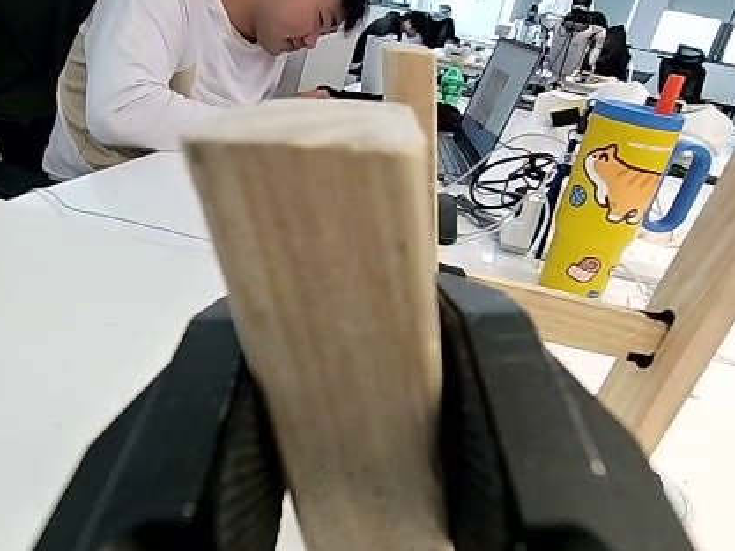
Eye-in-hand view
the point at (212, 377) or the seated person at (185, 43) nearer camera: the point at (212, 377)
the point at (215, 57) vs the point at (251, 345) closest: the point at (251, 345)
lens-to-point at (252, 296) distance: 2.5 in
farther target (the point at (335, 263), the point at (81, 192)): the point at (81, 192)
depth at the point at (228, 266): 2.5 in
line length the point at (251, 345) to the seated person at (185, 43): 36.3 in
